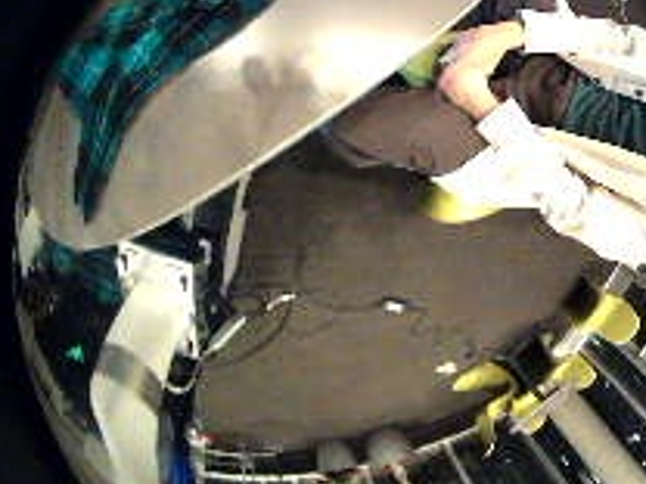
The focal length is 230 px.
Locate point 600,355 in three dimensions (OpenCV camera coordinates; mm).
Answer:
(3496, 1663, 1359)

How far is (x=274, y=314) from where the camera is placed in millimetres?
1294

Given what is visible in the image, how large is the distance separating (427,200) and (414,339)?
1.173 metres

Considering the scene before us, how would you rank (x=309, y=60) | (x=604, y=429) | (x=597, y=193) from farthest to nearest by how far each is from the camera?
(x=604, y=429)
(x=597, y=193)
(x=309, y=60)

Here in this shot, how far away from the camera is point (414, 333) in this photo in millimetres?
1406

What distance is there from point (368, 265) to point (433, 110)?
2.837ft

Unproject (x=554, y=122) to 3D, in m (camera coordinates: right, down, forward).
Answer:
(0.425, -0.259, 0.272)

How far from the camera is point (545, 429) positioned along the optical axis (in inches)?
69.43

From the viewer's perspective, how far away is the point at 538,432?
71.43 inches

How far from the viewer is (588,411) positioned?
1.107 m

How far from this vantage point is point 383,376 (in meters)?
1.628

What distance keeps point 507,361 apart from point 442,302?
4.905ft

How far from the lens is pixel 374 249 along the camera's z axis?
1.103 metres

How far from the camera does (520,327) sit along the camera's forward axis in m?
1.525

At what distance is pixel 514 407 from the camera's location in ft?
5.600

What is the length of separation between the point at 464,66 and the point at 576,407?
3710 millimetres

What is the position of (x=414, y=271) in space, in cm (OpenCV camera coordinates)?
(47.2, 15.9, 116.8)

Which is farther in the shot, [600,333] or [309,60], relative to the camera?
[600,333]

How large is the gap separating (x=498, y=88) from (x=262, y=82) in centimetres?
47.4

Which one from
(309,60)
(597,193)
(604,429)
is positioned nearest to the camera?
(309,60)

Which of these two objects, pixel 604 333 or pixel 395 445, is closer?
pixel 604 333

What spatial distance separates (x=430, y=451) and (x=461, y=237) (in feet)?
10.615
